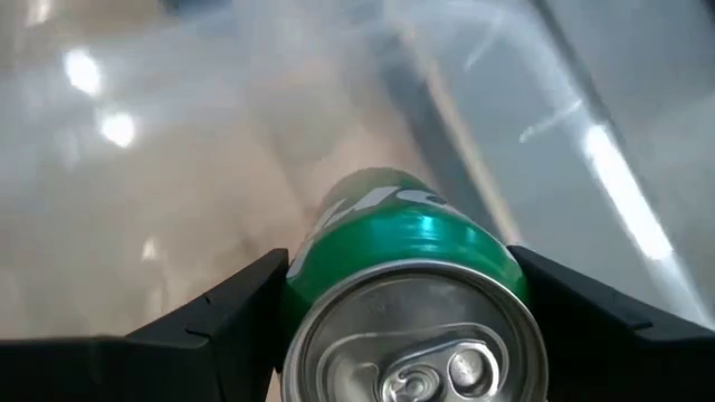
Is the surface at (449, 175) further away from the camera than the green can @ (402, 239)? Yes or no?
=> Yes.
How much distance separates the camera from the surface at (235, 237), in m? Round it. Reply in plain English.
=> The surface at (235, 237) has a depth from the camera of 0.22 metres.
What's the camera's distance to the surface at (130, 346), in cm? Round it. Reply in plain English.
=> The camera sees the surface at (130, 346) at a depth of 4 centimetres.
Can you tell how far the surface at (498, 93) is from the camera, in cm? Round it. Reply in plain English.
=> Relative to the camera, the surface at (498, 93) sits at a depth of 30 centimetres.
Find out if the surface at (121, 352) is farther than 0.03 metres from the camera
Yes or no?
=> Yes.
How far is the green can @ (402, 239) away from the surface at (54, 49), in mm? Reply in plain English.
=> The real-world distance between the green can @ (402, 239) and the surface at (54, 49) is approximately 252 millimetres.
